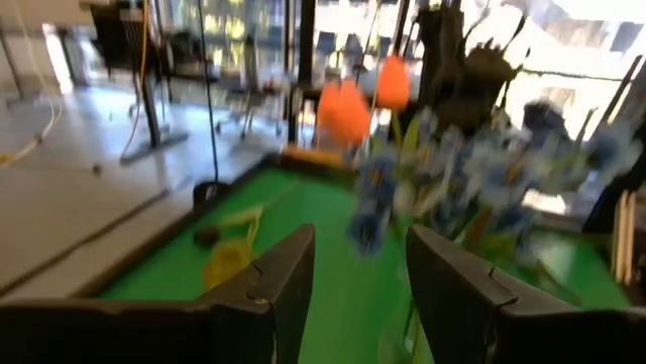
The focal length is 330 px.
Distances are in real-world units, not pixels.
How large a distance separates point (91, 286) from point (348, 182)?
0.526 m

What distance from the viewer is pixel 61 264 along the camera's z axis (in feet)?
5.587

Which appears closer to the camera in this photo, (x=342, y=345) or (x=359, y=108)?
(x=359, y=108)

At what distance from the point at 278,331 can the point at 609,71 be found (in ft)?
12.283

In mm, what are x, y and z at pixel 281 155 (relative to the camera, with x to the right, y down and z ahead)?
(-120, -81, 879)

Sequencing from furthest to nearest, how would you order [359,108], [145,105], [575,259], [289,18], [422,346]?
[289,18] > [145,105] > [575,259] > [422,346] > [359,108]

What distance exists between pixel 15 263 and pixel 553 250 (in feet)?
7.728

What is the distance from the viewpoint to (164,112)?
13.301 feet

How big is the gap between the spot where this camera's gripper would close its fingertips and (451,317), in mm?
43

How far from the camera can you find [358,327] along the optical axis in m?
0.429

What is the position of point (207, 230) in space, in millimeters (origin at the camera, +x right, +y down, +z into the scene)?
(-198, 74, 545)

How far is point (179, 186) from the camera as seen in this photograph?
99.15 inches

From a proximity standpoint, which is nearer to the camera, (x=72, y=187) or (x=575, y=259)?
(x=575, y=259)

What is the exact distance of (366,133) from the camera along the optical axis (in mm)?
239

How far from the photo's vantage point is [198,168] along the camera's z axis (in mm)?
2824

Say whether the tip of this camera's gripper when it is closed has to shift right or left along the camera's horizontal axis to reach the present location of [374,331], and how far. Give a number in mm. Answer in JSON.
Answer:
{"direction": "right", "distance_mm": 54}

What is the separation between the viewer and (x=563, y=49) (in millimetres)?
2771

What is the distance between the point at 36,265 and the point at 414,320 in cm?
209.1

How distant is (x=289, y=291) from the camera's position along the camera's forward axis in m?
0.069

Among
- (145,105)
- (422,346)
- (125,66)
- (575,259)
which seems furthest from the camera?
(145,105)

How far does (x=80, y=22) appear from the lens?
339.3cm

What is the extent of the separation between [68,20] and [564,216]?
456.8cm

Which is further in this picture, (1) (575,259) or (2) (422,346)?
(1) (575,259)

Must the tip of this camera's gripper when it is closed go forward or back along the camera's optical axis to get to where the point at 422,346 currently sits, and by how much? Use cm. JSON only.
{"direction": "forward", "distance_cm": 28.9}

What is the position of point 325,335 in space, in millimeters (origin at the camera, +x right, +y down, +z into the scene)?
(0, 191, 417)

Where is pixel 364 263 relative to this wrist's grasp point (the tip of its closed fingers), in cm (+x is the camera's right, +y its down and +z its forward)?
(5.4, 11.0, 43.2)

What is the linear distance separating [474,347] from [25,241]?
2.533m
